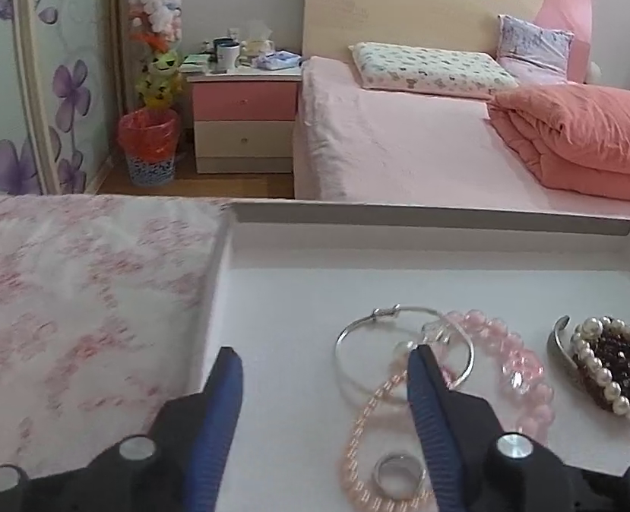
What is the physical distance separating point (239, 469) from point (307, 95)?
5.478ft

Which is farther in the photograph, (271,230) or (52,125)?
(52,125)

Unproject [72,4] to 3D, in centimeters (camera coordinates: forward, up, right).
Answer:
(140.7, 94.1, -92.5)

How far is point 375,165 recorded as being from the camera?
1169 millimetres

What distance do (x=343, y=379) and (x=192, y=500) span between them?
16.4 cm

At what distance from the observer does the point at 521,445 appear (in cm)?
7.4

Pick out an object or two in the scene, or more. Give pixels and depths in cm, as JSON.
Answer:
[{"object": "tray", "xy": [606, 287], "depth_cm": 29.8}, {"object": "made bed", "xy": [404, 131], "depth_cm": 137.6}]

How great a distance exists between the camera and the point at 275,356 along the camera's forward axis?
0.785 ft

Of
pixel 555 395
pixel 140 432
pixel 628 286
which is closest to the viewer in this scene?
pixel 140 432

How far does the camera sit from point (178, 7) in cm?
177.1

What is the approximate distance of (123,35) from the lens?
74.96 inches

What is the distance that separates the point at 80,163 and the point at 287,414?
1.815 m

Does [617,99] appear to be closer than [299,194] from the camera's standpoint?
Yes

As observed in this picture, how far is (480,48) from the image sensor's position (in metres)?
2.010

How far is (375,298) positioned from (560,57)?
2253 millimetres

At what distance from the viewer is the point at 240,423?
0.203 meters

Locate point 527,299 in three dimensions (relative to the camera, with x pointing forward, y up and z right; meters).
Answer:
(0.286, -0.029, 0.140)

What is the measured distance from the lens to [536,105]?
3.887 feet
